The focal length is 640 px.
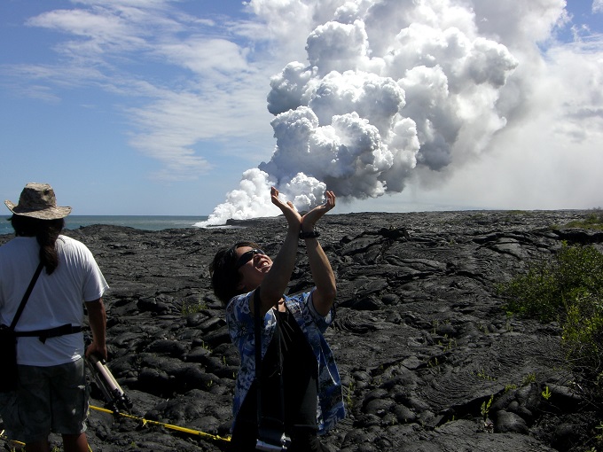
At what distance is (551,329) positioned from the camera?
942 centimetres

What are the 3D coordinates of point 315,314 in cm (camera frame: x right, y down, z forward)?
(7, 45, 324)

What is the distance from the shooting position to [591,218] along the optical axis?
28.0 meters

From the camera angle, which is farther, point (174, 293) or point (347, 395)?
point (174, 293)

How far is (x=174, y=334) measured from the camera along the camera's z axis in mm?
11070

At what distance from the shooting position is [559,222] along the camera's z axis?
106 ft

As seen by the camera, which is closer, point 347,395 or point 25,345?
point 25,345

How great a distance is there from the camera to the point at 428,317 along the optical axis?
1124 cm

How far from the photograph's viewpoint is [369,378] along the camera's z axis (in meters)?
8.18

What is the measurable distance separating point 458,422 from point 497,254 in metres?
10.2

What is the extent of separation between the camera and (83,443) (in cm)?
407

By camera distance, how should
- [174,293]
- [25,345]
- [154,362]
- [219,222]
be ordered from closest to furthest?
1. [25,345]
2. [154,362]
3. [174,293]
4. [219,222]

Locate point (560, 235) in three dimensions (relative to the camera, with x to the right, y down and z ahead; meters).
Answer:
(7.52, 0.27, 18.42)

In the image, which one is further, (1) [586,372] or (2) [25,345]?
(1) [586,372]

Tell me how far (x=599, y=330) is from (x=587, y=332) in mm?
112

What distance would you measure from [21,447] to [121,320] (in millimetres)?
7020

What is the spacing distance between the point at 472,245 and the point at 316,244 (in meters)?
14.5

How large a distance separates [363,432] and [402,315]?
5.29 meters

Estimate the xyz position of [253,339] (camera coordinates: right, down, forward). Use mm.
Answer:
(-238, 557, 3131)

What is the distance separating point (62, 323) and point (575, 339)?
5.23 metres

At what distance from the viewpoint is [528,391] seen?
6.64 metres

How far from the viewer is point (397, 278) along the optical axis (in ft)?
47.0

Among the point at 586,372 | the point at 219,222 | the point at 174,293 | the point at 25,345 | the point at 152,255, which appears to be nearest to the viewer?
the point at 25,345
